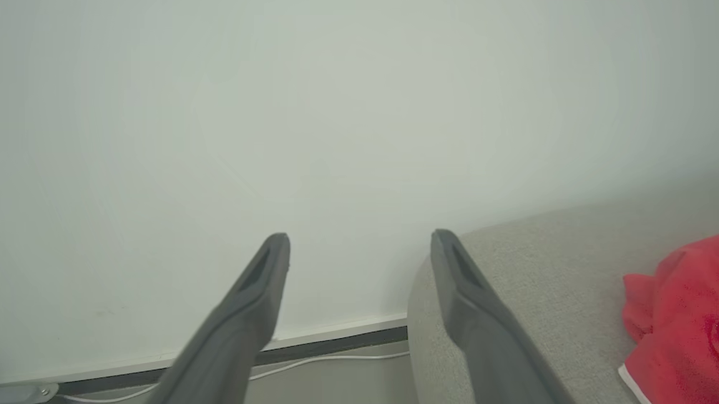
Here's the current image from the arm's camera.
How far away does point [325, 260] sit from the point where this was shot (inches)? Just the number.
25.2

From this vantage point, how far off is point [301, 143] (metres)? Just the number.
0.527

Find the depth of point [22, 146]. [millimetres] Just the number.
487

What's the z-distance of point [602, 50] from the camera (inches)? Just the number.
19.5

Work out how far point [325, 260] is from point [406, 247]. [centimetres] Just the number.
14.8

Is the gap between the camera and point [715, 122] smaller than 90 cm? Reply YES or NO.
YES

